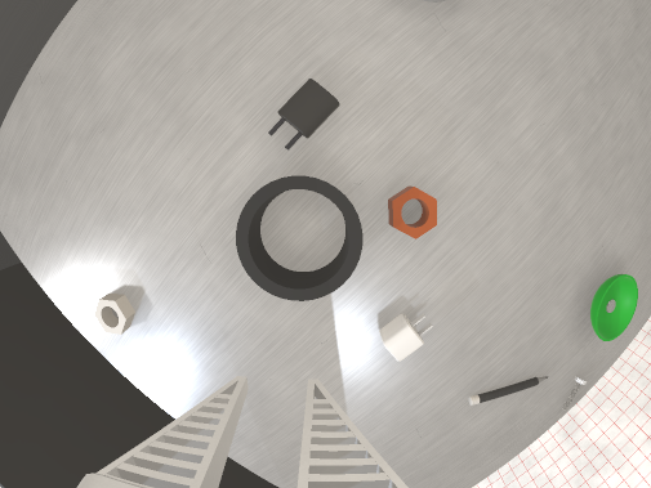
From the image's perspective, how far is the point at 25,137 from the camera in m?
0.263

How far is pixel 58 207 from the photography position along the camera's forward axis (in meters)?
0.281

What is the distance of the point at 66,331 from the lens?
0.498m

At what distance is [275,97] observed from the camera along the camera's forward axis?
0.265m

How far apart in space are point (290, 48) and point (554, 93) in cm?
27.0

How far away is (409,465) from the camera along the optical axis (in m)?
0.346

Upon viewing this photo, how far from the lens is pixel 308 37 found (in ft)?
0.833

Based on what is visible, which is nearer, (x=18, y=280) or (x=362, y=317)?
(x=362, y=317)

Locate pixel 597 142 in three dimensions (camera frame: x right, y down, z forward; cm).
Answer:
(30.6, -12.1, 26.7)

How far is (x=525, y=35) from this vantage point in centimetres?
24.7

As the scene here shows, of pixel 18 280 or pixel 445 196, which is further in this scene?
pixel 18 280

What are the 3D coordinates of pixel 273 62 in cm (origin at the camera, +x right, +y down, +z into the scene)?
(-4.5, -16.3, 25.8)

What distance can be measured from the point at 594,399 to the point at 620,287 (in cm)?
21.4

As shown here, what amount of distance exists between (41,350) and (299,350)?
517 mm

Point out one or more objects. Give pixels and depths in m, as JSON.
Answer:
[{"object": "plug", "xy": [402, 336], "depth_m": 0.272}, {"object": "bolt", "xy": [578, 380], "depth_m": 0.312}, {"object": "marker", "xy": [505, 390], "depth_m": 0.314}, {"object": "bowl", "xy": [621, 309], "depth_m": 0.291}, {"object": "nut", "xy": [426, 213], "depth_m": 0.273}]

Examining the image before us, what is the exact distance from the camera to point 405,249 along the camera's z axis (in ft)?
0.955

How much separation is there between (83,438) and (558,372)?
72.7 cm

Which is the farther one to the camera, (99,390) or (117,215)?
(99,390)
